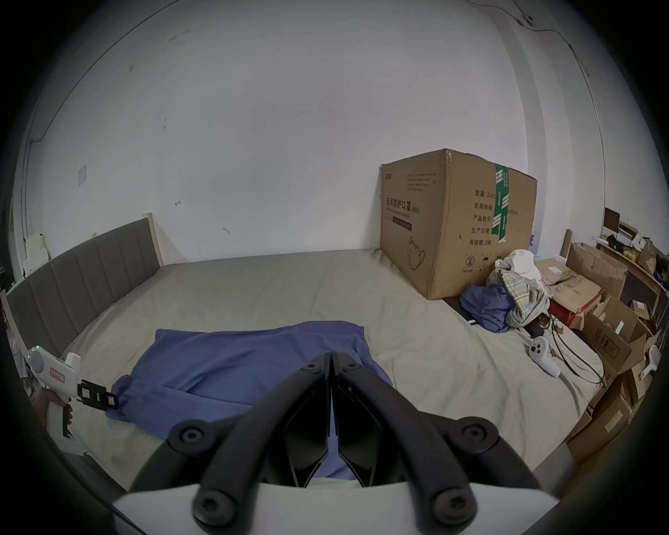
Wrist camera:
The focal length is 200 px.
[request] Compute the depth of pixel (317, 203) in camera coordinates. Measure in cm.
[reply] 107.3
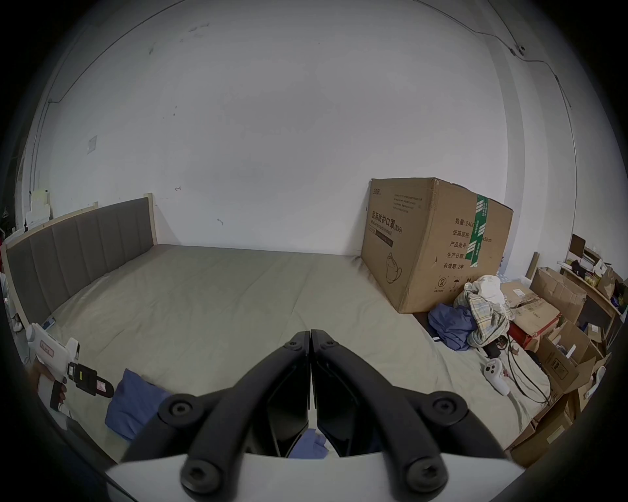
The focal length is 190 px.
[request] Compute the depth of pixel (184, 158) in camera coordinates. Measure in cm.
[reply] 93.1
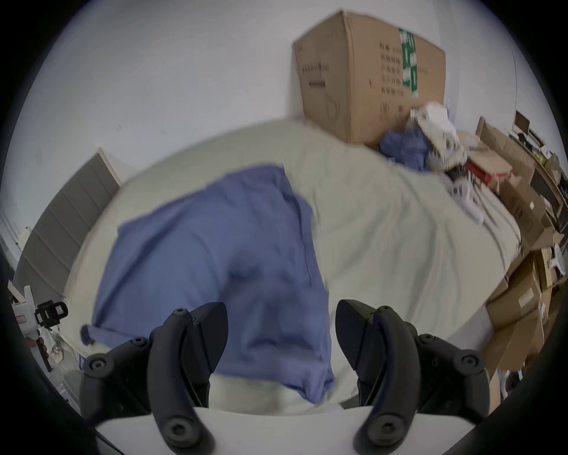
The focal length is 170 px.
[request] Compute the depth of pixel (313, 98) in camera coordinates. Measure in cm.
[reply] 69.3
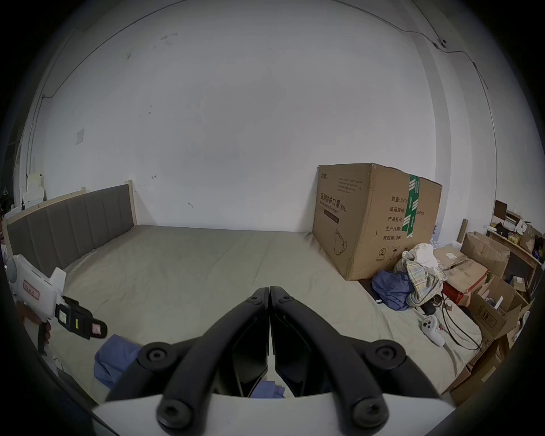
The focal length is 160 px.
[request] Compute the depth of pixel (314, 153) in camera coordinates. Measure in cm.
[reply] 106.0
